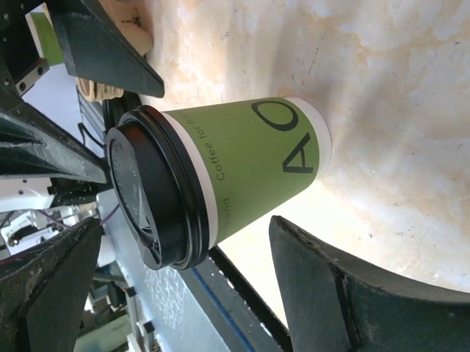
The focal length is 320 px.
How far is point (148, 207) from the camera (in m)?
0.135
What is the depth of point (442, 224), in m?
0.153
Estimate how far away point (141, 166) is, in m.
0.135
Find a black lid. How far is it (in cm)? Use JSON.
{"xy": [157, 187], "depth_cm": 13.4}
